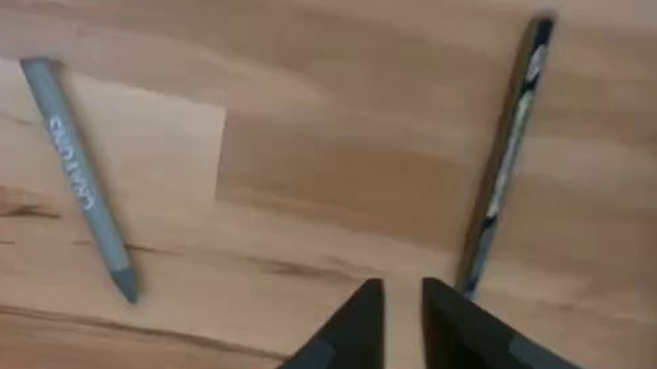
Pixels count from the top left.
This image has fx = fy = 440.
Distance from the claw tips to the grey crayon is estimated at 13 centimetres.
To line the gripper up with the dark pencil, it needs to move 4 centimetres right.
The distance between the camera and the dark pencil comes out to 15 centimetres.
